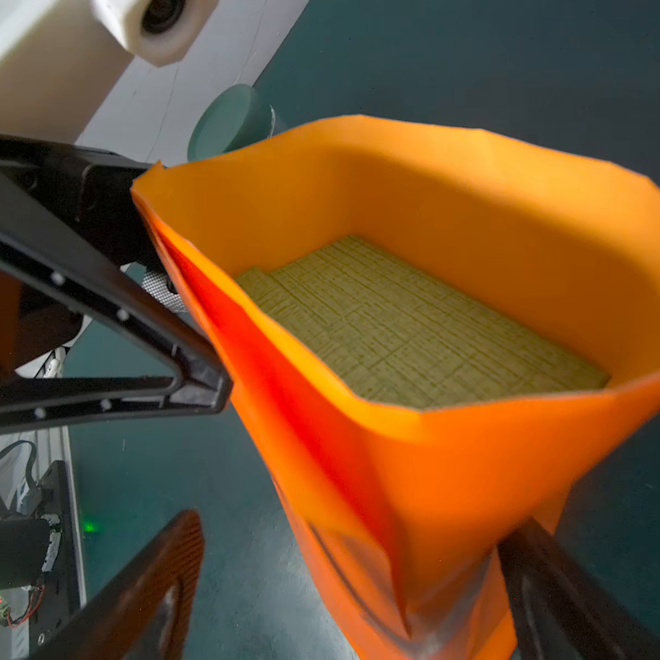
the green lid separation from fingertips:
11.8 in
